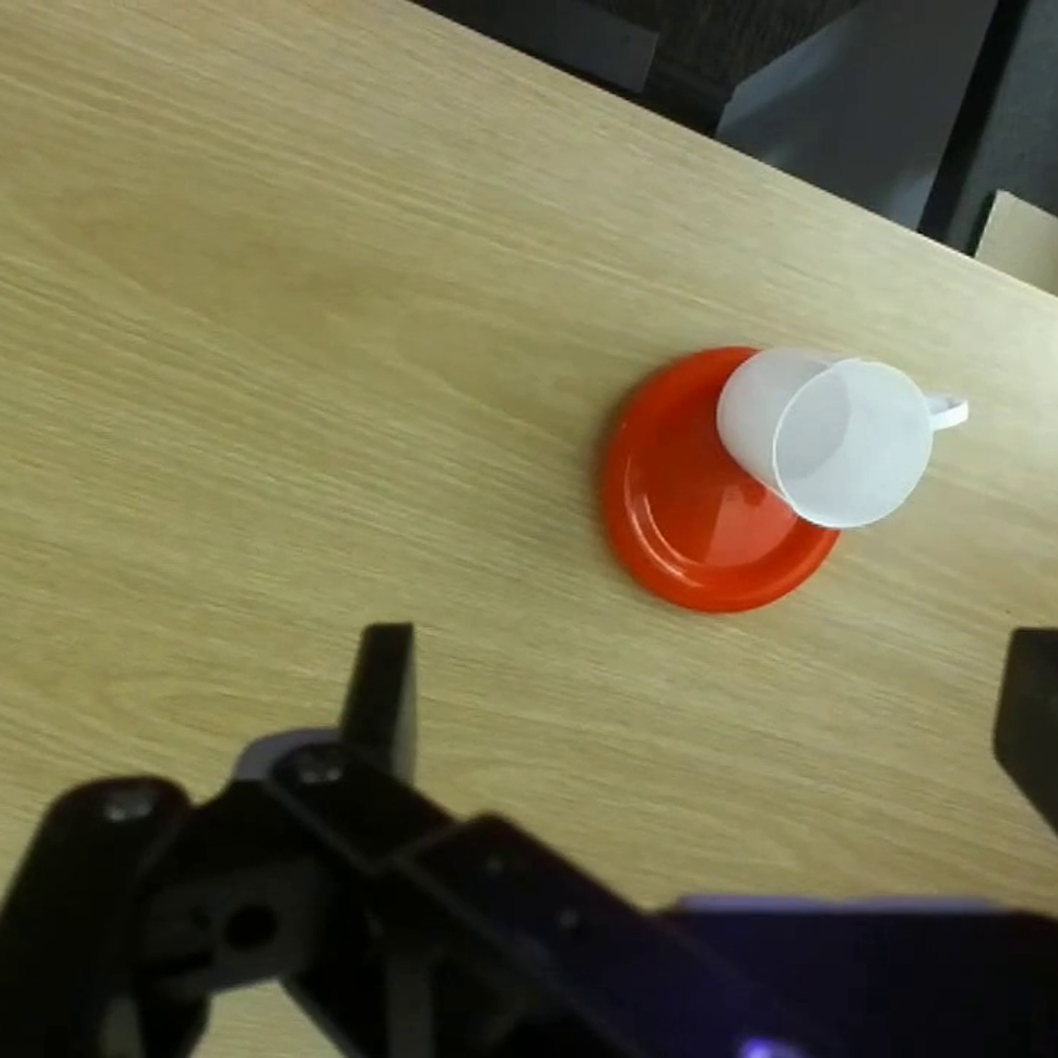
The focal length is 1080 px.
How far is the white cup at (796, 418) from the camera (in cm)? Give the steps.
Physical span ≈ 10.3 cm
Opposite edges: (725, 385), (922, 477)
Span in pixels = √((922 − 725)² + (477 − 385)²) = 217 px
Distance from the camera = focal length × physical span / span in pixels = 1080 × 10.3 / 217 = 51.3 cm
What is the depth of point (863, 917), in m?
0.096
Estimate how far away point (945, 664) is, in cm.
60.6
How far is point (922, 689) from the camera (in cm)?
60.4
